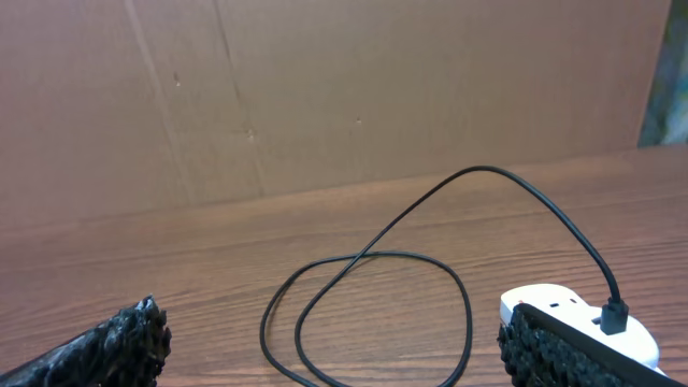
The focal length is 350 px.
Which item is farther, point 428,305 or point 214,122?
point 214,122

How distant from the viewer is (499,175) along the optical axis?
1.895ft

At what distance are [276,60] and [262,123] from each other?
107 millimetres

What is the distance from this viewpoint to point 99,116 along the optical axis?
610 millimetres

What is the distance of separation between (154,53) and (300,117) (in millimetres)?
258

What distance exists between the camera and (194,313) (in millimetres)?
390

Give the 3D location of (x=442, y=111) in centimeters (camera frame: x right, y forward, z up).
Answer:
(17.1, 58.7, 13.6)

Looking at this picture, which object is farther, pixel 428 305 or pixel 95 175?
pixel 95 175

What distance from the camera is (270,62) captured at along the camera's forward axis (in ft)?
1.857

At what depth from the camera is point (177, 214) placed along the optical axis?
0.641 meters

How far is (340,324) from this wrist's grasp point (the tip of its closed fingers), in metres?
0.265

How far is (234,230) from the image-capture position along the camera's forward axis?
1.805 feet

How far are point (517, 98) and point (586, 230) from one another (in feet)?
0.842

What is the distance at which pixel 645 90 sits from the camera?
56.2 centimetres

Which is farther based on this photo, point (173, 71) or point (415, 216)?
point (173, 71)

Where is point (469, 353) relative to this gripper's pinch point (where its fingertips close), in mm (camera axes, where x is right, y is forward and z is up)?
(107, 194, -100)

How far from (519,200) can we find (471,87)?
0.662 ft

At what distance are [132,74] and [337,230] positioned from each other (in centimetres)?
43.3

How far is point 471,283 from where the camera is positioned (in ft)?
1.200

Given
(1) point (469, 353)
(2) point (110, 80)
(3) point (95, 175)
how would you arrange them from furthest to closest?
(3) point (95, 175) > (2) point (110, 80) > (1) point (469, 353)

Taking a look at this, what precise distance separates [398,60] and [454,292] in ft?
1.224

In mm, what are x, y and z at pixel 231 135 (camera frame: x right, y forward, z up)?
(-193, 616, 99)

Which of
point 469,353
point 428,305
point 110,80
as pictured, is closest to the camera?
point 469,353

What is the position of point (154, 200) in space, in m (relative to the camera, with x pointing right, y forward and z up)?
(-0.361, 0.670, -0.017)

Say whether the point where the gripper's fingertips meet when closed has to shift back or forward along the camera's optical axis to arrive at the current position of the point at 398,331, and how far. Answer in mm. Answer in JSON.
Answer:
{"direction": "forward", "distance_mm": 229}

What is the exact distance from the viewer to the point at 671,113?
1.885ft

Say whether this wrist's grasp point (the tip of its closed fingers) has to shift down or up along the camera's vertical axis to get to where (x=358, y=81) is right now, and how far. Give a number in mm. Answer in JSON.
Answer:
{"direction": "up", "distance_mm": 216}
